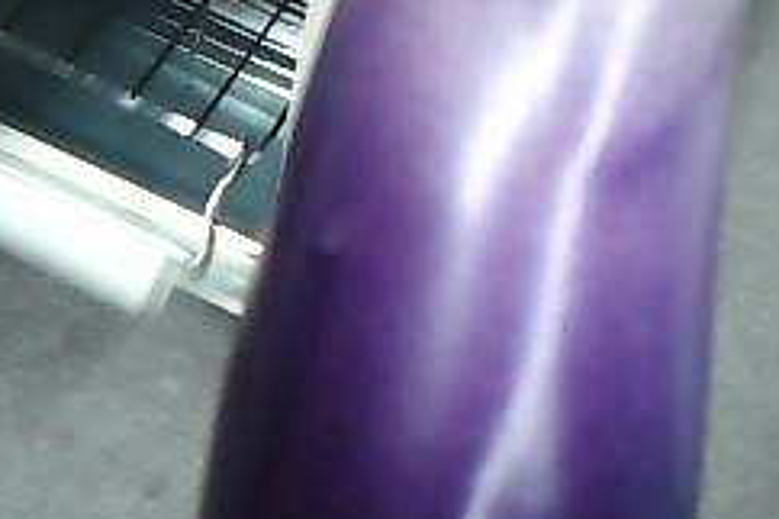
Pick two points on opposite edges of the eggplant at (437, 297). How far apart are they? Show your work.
Actual size ≈ 2.8 cm
Edges: (259, 277), (710, 329)
Size in the image = √((710 - 259)² + (329 - 277)²) = 454 px
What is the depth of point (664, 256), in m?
0.085
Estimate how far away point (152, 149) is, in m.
0.467
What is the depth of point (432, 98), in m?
0.082
